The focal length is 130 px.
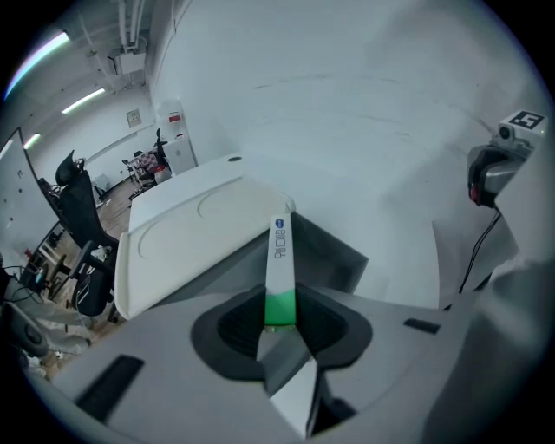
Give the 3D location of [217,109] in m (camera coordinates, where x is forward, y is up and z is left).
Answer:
(0.620, 0.697, 0.381)

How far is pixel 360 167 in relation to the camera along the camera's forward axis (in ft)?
1.12

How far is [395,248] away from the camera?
201 mm

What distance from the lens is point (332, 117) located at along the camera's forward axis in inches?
12.27

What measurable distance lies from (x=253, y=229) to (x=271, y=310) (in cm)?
8.7

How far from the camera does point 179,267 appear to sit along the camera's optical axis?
110 millimetres

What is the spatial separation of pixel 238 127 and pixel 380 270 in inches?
32.23

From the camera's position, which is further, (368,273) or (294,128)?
(294,128)

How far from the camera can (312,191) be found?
1.125 ft

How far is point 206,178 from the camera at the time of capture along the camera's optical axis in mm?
433

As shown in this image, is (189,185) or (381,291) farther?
(189,185)

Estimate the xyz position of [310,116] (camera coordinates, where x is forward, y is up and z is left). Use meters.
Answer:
(0.353, 0.343, -0.102)

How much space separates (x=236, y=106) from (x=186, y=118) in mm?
996

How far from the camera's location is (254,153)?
24.65 inches

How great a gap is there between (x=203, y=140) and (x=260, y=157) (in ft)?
2.70

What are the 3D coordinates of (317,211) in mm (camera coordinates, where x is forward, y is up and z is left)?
(283, 23, -87)

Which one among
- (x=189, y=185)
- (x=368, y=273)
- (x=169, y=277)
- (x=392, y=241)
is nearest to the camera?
(x=169, y=277)

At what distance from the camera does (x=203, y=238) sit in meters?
0.14

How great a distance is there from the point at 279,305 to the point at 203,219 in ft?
0.46

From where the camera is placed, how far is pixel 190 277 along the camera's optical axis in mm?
106

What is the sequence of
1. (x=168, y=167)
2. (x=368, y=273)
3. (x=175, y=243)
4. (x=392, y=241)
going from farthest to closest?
1. (x=168, y=167)
2. (x=392, y=241)
3. (x=368, y=273)
4. (x=175, y=243)

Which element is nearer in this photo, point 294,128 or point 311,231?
point 311,231

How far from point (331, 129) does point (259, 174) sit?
273mm
